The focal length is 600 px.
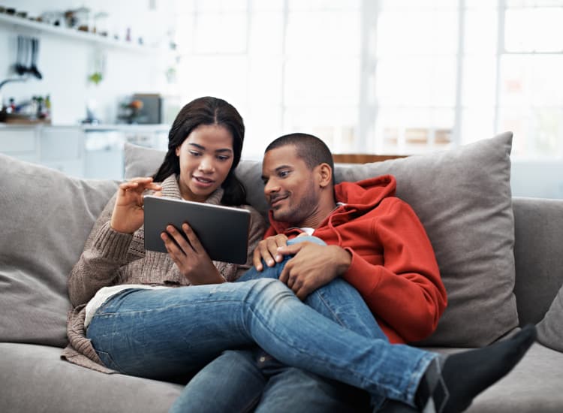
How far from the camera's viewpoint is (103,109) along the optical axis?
631 centimetres

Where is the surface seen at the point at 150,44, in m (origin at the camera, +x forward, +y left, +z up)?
(6.91, 1.50, 1.85)

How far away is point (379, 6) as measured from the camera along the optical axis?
630 cm

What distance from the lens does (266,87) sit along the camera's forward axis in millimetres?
6652

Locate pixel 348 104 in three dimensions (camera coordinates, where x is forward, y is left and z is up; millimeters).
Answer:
(6441, -717, 1094)

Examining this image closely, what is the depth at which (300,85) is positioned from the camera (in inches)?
259

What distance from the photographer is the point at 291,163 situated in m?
1.82

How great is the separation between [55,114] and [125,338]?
4.68m

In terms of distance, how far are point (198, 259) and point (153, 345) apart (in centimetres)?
24

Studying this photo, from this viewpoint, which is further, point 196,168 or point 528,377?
point 196,168

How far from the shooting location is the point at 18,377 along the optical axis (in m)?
1.40

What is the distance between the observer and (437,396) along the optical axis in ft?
3.52

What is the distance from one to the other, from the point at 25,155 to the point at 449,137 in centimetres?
402

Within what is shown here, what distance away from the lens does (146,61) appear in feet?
23.1

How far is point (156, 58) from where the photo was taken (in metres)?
7.19

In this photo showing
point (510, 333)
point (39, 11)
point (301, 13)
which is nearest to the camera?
point (510, 333)

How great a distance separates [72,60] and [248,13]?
6.66ft

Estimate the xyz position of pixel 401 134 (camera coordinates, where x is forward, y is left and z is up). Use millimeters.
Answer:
(6348, -1267, 754)

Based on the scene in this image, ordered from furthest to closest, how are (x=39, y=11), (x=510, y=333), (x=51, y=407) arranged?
(x=39, y=11)
(x=510, y=333)
(x=51, y=407)

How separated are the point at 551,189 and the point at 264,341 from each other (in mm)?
5286

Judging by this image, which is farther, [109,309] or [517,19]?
[517,19]

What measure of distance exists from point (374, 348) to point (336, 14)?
5.83 metres

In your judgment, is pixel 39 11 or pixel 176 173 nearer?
pixel 176 173
